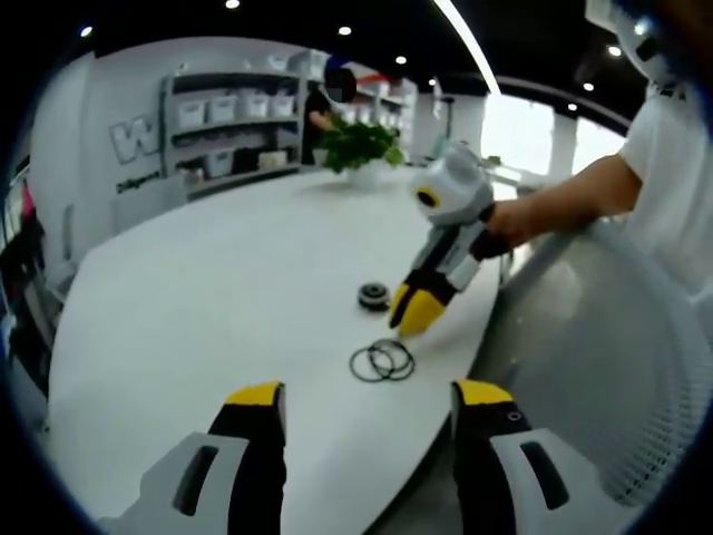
Q: Estimate, in the real 3D scene, the distance from the spot at (x=546, y=301) to the spot at (x=554, y=304). Report lengths in metres.
A: The vector from the spot at (x=546, y=301) to the spot at (x=554, y=304) has a length of 0.020 m.
Q: Farther one, the spot at (x=499, y=148) or the spot at (x=285, y=83)?
A: Between the spot at (x=499, y=148) and the spot at (x=285, y=83), the one lying at greater depth is the spot at (x=499, y=148).
Q: Checking: how far is the spot at (x=546, y=301) from my camera right now (metres)?
A: The camera is separated from the spot at (x=546, y=301) by 0.246 m.
Q: I want to know how far the spot at (x=380, y=194) is from the camera. Report lengths in metres.
A: The distance from the camera to the spot at (x=380, y=194) is 0.858 m.
Q: Camera distance of the spot at (x=521, y=441) (metres)?
A: From the lens, the spot at (x=521, y=441) is about 0.047 m away.
Q: How far does the spot at (x=554, y=304) lie from the point of view of this shot (metres)?
A: The scene depth at the spot at (x=554, y=304) is 0.226 m.
Q: So is the spot at (x=470, y=297) further from the camera than 0.46 m, would you say?
A: No.
Q: How far is the spot at (x=380, y=194) away from the spot at (x=499, y=148) (metres)?
A: The segment joining the spot at (x=380, y=194) and the spot at (x=499, y=148) has a length of 4.572 m.
